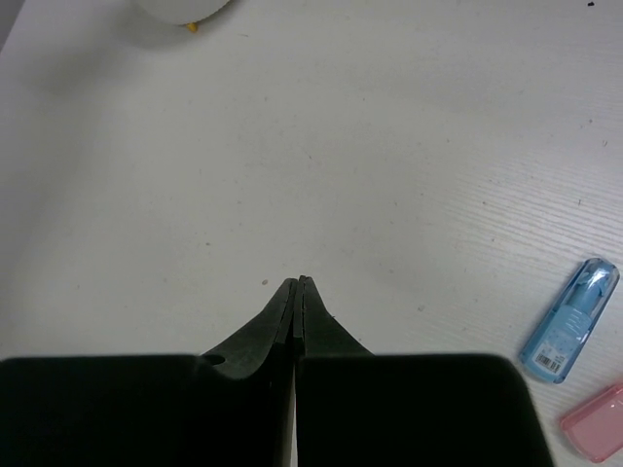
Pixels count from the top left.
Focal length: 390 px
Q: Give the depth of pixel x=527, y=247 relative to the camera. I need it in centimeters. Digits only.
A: 26.5
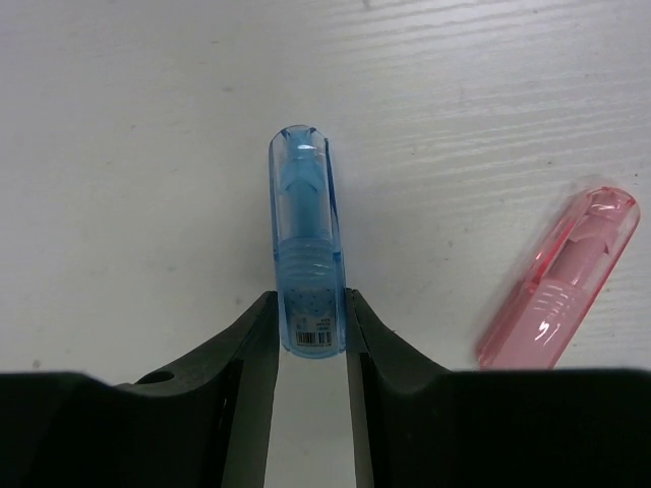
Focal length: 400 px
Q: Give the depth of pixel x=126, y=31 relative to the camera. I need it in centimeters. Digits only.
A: 15.8
